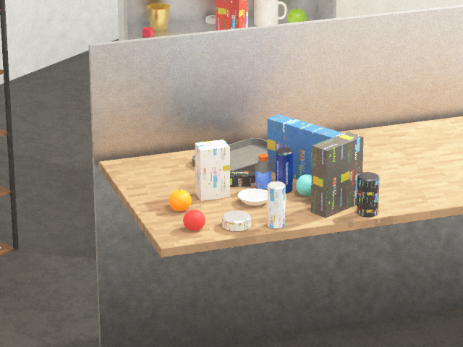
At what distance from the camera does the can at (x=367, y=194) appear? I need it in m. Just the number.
5.18

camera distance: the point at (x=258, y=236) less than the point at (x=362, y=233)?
Yes

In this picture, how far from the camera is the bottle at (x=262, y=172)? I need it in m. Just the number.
5.35

